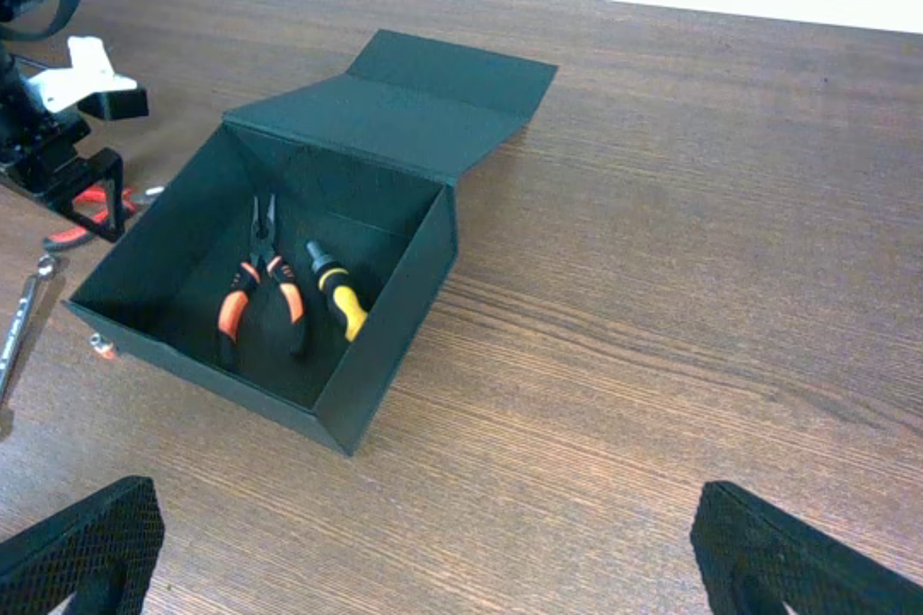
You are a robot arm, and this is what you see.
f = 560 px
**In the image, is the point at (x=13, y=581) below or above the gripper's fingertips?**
below

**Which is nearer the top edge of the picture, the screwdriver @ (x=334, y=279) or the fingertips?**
the screwdriver @ (x=334, y=279)

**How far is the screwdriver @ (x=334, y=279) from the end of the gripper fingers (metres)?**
about 0.328 metres

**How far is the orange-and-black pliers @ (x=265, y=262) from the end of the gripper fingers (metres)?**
about 0.379 metres

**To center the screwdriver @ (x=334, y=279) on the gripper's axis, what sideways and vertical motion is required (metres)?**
left 0.070 metres, then down 0.082 metres

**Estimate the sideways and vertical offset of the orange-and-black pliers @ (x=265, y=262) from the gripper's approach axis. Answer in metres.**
left 0.131 metres, then down 0.082 metres

